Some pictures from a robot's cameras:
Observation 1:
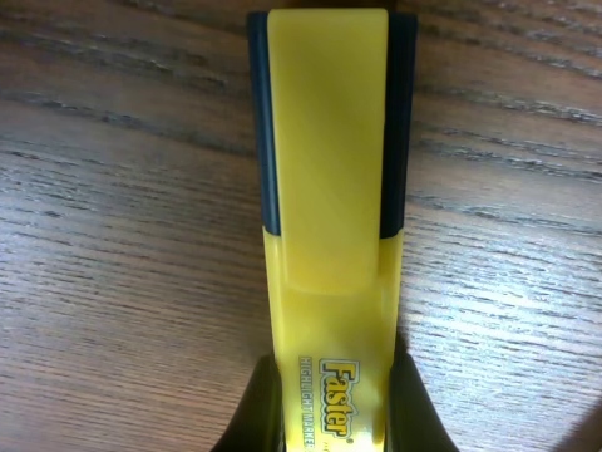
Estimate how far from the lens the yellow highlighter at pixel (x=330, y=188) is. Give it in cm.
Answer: about 6.2 cm
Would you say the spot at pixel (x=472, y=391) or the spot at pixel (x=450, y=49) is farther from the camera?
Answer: the spot at pixel (x=472, y=391)
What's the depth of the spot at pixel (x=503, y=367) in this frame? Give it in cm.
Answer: about 9.3 cm
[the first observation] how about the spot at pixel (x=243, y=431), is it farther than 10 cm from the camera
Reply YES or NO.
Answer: NO
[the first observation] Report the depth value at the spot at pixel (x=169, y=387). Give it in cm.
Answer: about 11.0 cm
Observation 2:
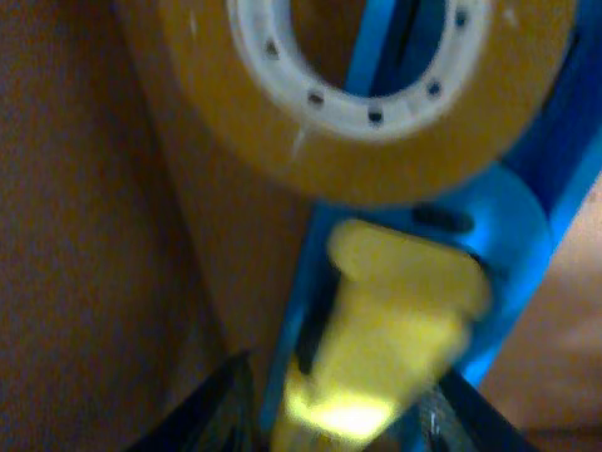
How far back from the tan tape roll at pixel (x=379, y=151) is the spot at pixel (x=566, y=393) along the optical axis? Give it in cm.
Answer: about 6.4 cm
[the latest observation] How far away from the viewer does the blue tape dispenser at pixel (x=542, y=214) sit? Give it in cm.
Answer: about 7.5 cm
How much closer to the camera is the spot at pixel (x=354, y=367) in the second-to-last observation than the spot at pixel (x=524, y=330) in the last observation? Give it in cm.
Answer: 4.6 cm
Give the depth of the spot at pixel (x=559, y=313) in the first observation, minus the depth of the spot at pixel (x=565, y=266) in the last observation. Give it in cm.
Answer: -2.7 cm
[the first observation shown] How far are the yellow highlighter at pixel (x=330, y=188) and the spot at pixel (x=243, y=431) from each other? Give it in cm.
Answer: about 3.9 cm
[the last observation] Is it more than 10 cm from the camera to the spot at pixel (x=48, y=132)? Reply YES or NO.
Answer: NO
